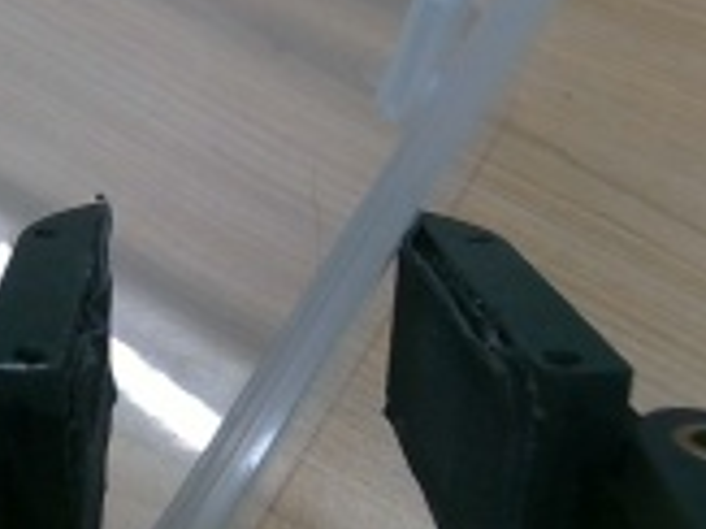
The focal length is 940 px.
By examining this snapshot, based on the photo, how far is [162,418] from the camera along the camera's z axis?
0.180 meters

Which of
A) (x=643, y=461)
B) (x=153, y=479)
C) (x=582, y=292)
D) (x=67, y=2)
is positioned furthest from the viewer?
(x=67, y=2)

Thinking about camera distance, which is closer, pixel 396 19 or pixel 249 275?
pixel 249 275

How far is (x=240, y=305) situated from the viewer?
192 mm

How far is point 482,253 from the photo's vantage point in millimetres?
95

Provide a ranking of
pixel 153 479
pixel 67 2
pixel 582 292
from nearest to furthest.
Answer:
1. pixel 153 479
2. pixel 582 292
3. pixel 67 2

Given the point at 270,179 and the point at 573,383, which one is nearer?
the point at 573,383

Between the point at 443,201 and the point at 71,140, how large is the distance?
0.272 ft

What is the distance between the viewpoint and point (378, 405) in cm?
18.7

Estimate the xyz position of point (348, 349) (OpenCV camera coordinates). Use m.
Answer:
(-0.002, 0.017, 0.192)

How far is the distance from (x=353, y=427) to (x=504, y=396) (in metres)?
0.108

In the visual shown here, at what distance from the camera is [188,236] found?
19.7 cm

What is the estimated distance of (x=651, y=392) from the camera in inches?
7.58

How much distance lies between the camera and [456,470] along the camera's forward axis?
89mm

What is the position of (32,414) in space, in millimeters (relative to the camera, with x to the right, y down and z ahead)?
(-25, 12, 72)

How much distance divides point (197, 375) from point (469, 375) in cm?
10.8

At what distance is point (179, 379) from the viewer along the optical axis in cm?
18.4

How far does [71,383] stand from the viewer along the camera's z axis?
0.074m

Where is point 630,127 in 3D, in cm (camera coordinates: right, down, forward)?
(5.9, -3.0, 21.9)

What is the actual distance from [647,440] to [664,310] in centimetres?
13.1

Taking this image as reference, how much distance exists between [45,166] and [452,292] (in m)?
0.136

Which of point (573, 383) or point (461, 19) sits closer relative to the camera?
point (573, 383)

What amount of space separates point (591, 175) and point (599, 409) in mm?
143
